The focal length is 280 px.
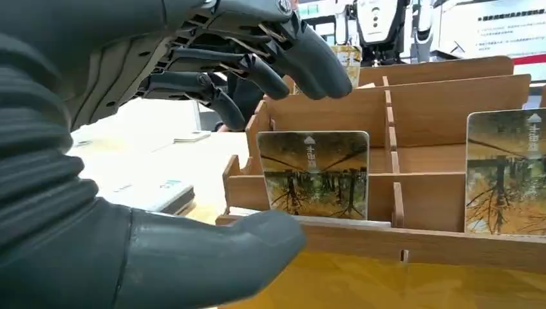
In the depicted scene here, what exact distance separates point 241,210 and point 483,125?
136 mm

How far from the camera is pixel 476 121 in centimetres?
13.3

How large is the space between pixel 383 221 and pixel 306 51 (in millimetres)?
104

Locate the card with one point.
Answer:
[313, 174]

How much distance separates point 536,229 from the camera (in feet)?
0.465

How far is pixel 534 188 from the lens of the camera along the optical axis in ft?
0.445

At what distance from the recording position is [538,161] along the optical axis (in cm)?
13.2

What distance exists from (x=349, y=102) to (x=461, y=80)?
85 mm

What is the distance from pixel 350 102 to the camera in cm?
23.6

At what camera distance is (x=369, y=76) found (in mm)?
252

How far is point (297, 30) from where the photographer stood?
0.135 m

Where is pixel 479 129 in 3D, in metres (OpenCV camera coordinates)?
(0.100, -0.013, 0.133)

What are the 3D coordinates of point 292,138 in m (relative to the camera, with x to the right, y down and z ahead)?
(0.010, -0.009, 0.137)

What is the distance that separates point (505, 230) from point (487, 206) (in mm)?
17

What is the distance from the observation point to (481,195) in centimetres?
14.2
